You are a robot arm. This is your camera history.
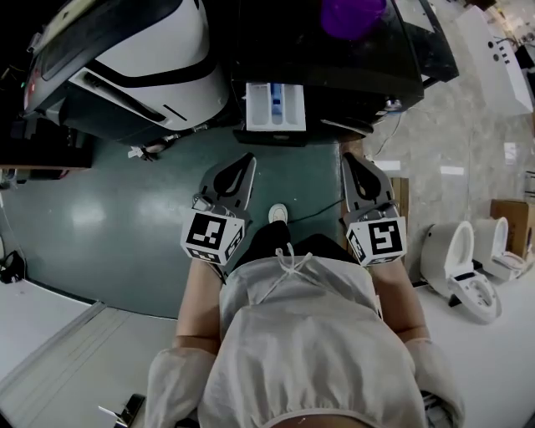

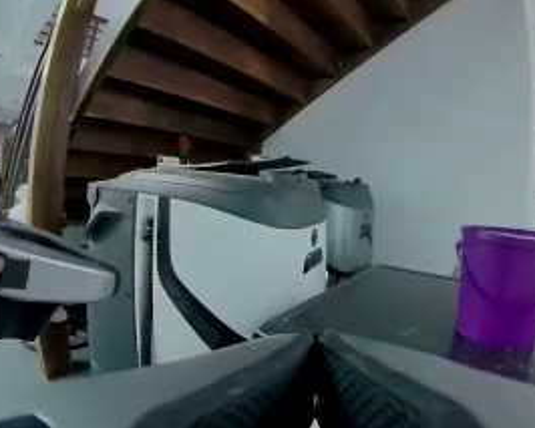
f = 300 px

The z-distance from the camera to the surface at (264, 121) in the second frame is 6.7 feet.
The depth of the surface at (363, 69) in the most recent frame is 5.6 feet.
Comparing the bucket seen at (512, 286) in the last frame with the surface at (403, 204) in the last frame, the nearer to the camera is the bucket seen at (512, 286) in the last frame.
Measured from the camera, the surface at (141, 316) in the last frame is 2.5 feet away.
